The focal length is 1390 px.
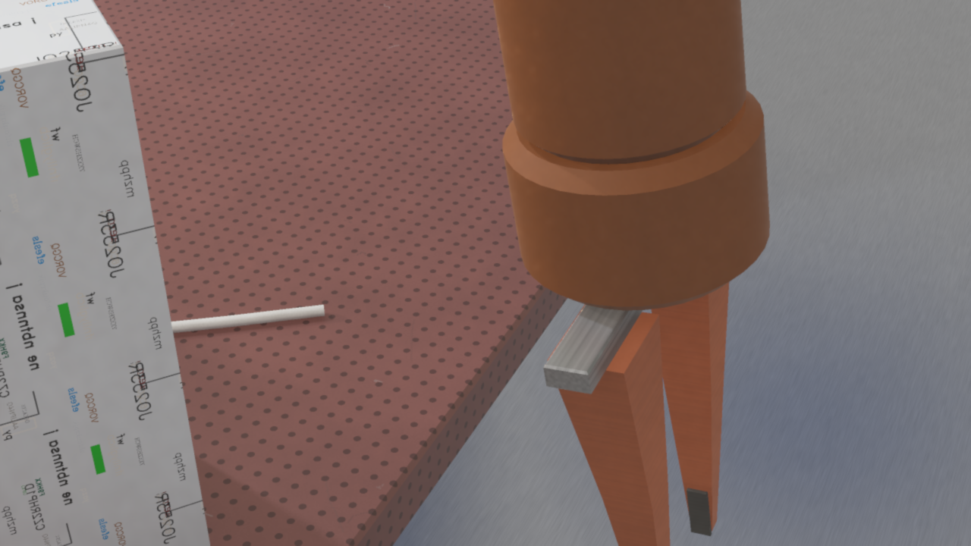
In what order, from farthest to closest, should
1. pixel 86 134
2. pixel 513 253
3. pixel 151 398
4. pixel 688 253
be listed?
1. pixel 513 253
2. pixel 151 398
3. pixel 86 134
4. pixel 688 253

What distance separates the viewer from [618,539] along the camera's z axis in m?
0.34

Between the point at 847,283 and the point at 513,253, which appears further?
the point at 847,283

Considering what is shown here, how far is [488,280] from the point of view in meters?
0.65

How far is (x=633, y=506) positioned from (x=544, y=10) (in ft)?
0.42

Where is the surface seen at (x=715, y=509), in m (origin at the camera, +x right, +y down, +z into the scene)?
(0.064, 0.066, 0.388)

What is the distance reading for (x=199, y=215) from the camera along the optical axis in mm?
700

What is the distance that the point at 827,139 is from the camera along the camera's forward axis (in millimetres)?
2314

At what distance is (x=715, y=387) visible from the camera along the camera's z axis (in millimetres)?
363

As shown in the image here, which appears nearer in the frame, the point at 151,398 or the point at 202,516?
the point at 151,398

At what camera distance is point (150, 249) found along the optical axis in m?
0.43

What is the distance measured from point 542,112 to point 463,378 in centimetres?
31.8

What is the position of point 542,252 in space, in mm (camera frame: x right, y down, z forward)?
(12, -5, 302)

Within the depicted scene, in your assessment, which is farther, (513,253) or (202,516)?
(513,253)

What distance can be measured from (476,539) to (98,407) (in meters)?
1.15

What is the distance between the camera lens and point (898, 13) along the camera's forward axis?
2.73 meters

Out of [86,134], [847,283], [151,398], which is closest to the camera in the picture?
[86,134]

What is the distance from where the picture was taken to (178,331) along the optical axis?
618 mm

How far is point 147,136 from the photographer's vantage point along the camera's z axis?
0.77 m

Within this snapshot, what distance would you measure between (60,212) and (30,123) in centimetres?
3.1

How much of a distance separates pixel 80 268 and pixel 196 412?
160mm

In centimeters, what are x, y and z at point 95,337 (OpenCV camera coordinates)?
(-12.4, 2.1, 44.0)

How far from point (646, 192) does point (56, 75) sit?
0.632 feet
